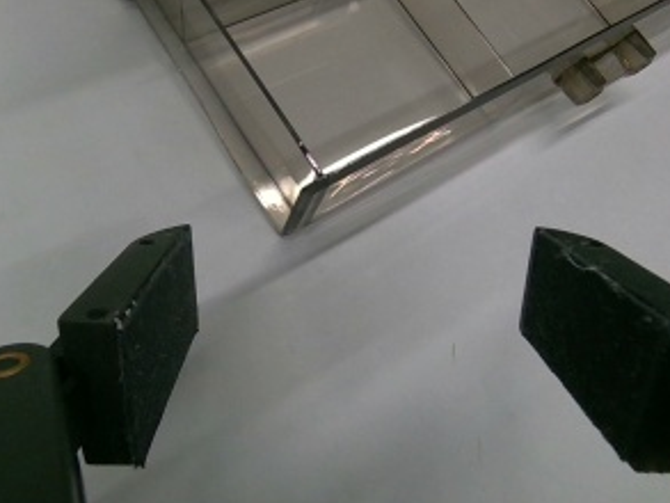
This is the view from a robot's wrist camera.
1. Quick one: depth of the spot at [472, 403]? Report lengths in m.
0.129 m
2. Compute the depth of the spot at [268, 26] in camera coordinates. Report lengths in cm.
15.4 cm
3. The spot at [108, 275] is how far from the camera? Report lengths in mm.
74 mm
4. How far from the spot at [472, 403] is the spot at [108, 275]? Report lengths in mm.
96 mm
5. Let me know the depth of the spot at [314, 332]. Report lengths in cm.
12.6 cm
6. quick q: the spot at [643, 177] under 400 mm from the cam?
yes
